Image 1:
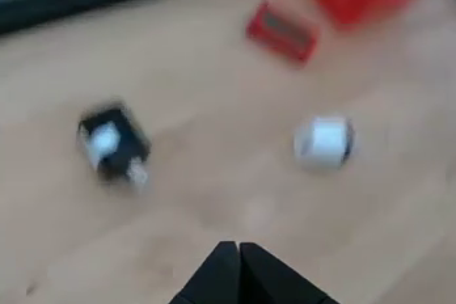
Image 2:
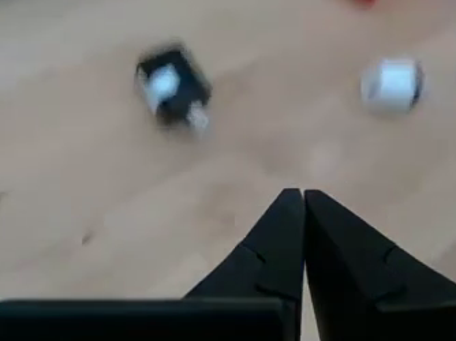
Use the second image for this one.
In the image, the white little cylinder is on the right.
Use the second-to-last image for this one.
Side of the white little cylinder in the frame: right.
